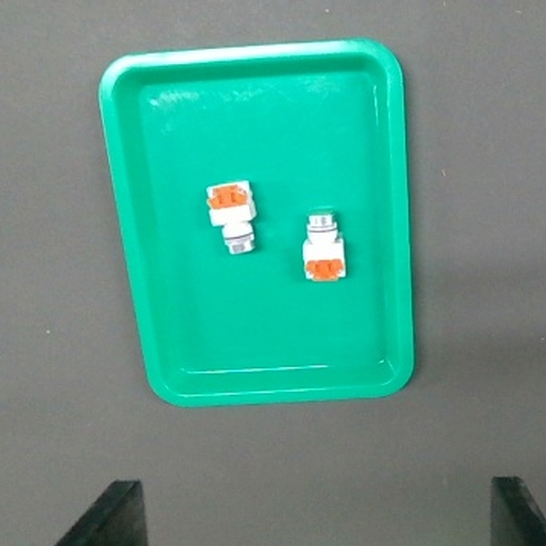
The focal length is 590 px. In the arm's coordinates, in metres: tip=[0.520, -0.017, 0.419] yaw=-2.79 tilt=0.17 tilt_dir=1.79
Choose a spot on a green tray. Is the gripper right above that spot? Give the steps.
Green tray: pixel (300, 120)
Going straight down, the gripper lands at: (356, 248)
Gap right in the picture ≈ -0.049 m
Gap up in the picture ≈ 0.121 m
Picture right, in the arm's axes = (cos(yaw), sin(yaw)) = (cos(-2.79), sin(-2.79)) = (-0.939, -0.344)
Picture up, in the arm's axes = (-sin(yaw), cos(yaw)) = (0.344, -0.939)
Move = gap right × picture right + gap up × picture up = -0.049 × (-0.939, -0.344) + 0.121 × (0.344, -0.939) = (0.088, -0.097) m
New position = tip + move = (0.520, -0.017) + (0.088, -0.097) = (0.608, -0.114) m
Distance to move = √(0.088² + (-0.097)²) = 0.131 m
Lined up (within 0.02 m)? 0.131 ≥ 0.02, so no
